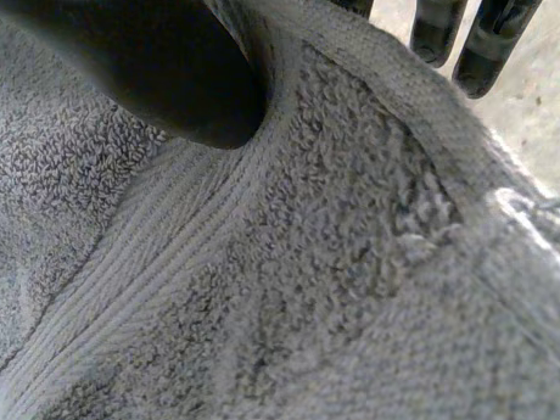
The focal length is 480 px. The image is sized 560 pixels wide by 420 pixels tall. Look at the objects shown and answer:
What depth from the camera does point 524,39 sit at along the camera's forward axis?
0.625m

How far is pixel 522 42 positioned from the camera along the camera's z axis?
625 mm

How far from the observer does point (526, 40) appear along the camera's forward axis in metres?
0.623

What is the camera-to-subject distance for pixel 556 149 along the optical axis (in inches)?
22.98
